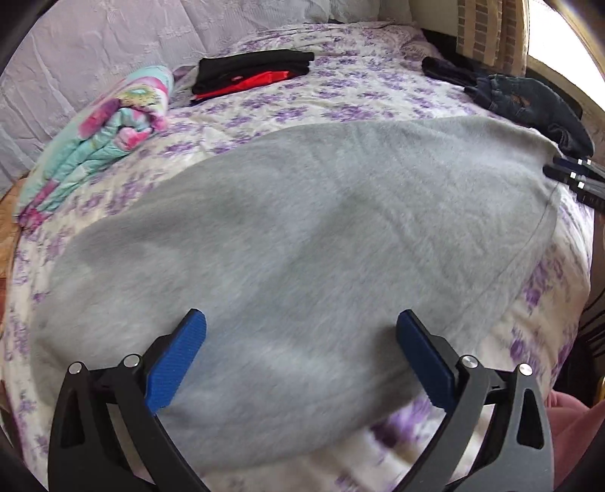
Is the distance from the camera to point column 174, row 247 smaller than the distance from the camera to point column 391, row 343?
No
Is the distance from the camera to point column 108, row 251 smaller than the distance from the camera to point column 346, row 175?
Yes
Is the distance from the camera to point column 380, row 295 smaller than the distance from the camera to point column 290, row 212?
Yes
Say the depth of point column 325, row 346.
106 mm
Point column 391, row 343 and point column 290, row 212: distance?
102 mm
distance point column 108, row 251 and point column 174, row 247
56 mm
